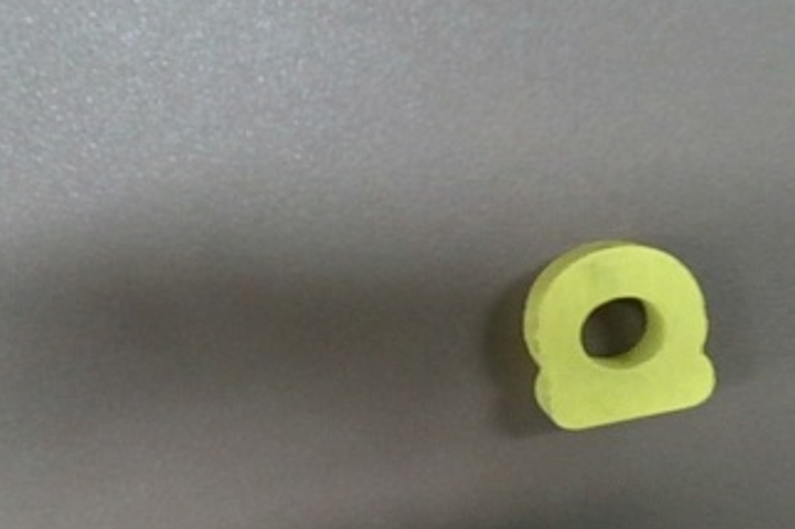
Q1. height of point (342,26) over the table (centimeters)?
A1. It's 0.0 cm up.

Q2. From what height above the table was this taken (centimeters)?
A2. It's 13.8 cm up.

